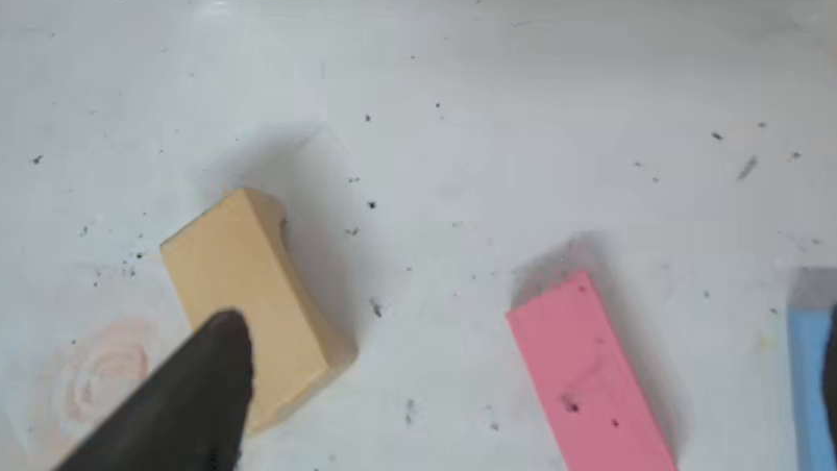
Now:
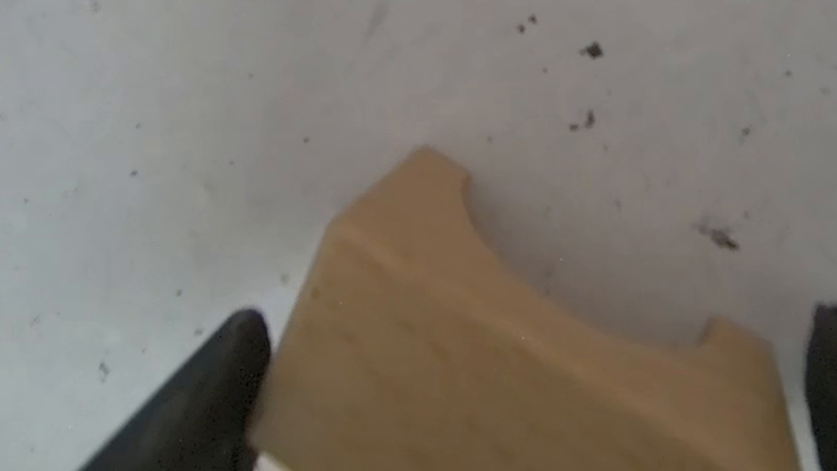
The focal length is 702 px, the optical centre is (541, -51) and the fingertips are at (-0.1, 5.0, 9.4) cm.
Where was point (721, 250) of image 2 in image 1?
[374, 314]
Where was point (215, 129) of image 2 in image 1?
[207, 151]
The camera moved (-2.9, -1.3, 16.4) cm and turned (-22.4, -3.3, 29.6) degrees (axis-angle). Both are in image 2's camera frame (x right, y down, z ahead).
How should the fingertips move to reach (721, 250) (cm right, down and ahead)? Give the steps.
In image 1: (374, 314)
Lens distortion: small, but non-square pixels can throw off triangulation
Depth by eye ≈ 10.2 cm
Right of the camera ≈ 2.6 cm
Down from the camera ≈ 4.1 cm
Offset = (right, down, depth) - fingertips = (2.6, 4.1, 10.2) - (-0.1, 5.0, 9.4) = (2.7, -0.9, 0.8) cm
Is that point where the fingertips would close? maybe
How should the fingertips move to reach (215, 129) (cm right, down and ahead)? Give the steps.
In image 1: (207, 151)
Lens distortion: small, but non-square pixels can throw off triangulation
Depth by eye ≈ 11.7 cm
Right of the camera ≈ -5.4 cm
Down from the camera ≈ 2.8 cm
Offset = (right, down, depth) - fingertips = (-5.4, 2.8, 11.7) - (-0.1, 5.0, 9.4) = (-5.3, -2.2, 2.3) cm
Is that point where the fingertips would close? no
